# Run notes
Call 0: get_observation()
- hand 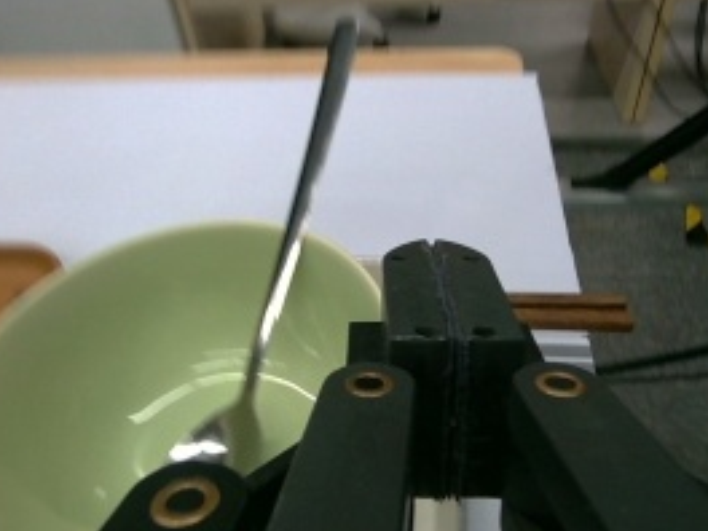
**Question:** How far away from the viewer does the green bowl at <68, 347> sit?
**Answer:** 19.4 cm

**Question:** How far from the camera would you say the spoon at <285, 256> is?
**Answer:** 19.3 cm

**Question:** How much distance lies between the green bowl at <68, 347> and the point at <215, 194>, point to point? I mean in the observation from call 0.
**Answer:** 15.8 cm

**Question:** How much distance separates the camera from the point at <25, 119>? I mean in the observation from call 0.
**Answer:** 43.0 cm

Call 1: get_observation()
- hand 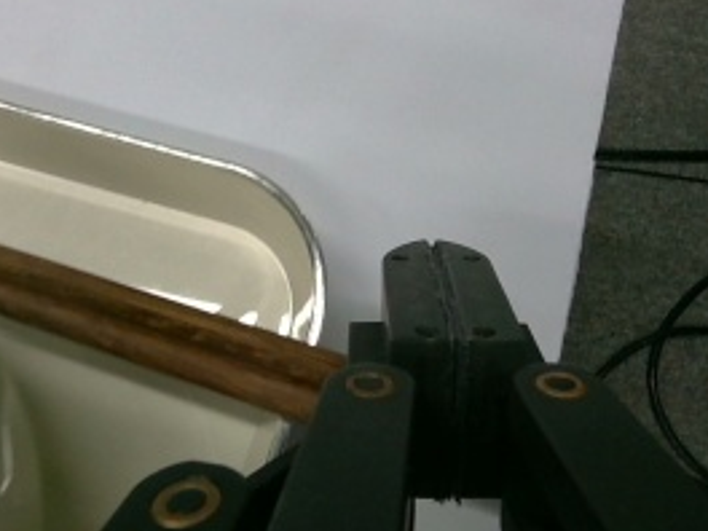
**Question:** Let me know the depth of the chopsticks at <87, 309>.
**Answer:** 12.4 cm

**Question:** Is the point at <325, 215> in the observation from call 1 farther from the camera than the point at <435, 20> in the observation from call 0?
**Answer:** nope

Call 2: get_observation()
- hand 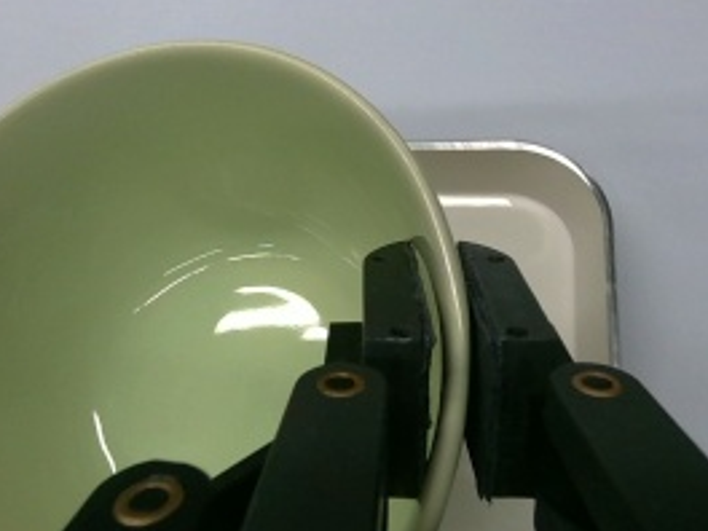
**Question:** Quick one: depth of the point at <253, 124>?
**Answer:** 11.4 cm

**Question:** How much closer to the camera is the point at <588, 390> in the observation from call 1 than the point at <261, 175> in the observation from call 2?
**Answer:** 6.2 cm

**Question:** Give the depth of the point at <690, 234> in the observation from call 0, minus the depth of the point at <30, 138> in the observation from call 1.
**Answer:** 101.9 cm

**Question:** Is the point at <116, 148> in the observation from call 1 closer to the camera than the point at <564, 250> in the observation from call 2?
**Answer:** yep

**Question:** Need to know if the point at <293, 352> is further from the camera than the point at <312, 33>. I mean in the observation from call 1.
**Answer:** nope

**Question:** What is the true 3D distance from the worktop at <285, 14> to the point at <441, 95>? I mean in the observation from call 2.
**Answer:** 9.0 cm

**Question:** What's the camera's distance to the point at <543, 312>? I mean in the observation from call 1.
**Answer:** 13.4 cm

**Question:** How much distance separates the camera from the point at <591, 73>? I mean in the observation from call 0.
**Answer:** 168.9 cm

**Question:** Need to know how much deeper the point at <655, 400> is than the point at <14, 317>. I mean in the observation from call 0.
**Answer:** 71.7 cm

